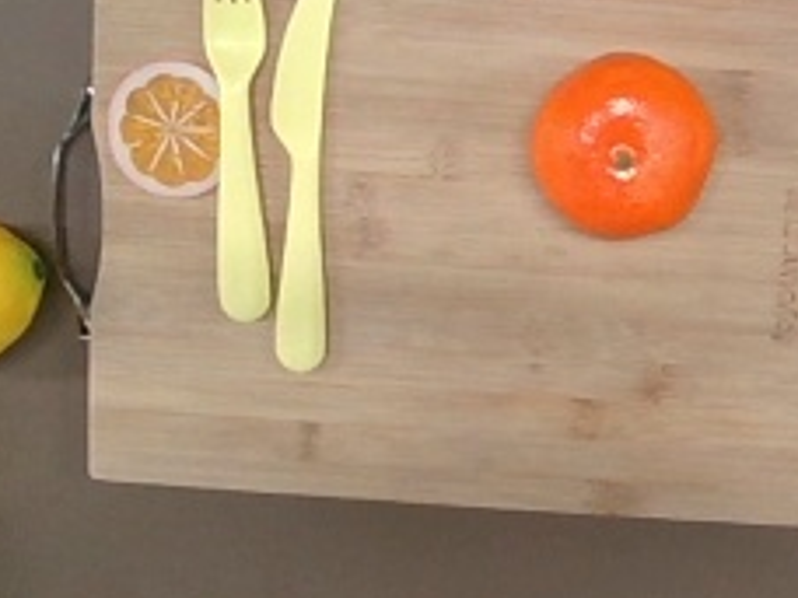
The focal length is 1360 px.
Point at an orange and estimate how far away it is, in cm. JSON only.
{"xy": [628, 127], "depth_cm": 53.1}
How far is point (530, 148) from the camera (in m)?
0.583
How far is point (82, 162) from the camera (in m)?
0.590
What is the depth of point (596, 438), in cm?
60.8
